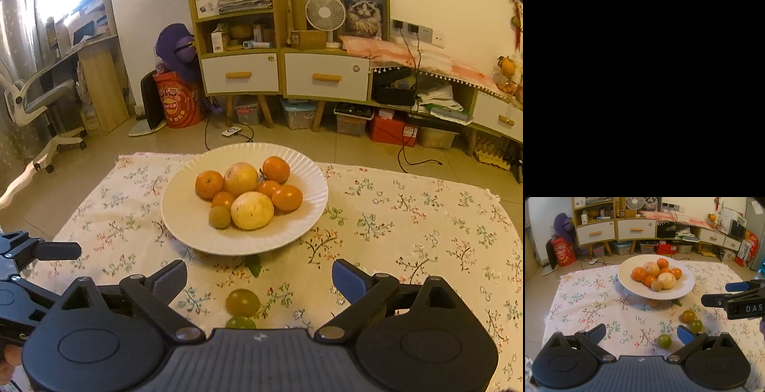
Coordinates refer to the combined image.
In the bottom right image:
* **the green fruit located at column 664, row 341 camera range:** 185 mm
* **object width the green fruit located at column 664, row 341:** 26 mm
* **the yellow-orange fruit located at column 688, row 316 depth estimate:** 226 mm
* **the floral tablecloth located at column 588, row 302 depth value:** 257 mm
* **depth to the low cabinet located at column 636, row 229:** 885 mm
